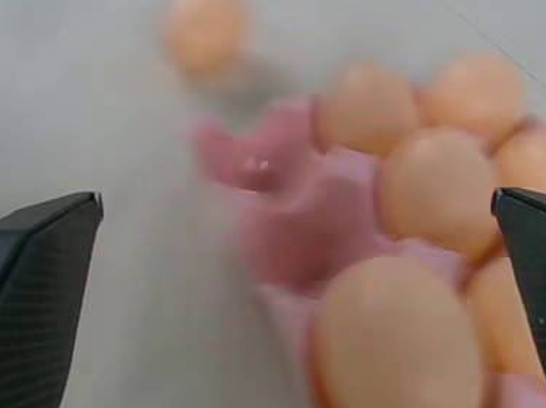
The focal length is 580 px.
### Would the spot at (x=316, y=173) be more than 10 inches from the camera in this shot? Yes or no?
no

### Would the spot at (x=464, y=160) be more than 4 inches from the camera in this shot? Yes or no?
yes

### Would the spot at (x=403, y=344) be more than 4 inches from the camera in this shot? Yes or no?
yes

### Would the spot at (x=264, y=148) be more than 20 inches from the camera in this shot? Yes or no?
no

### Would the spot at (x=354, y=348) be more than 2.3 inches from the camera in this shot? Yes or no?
yes

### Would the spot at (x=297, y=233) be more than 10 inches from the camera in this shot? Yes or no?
no

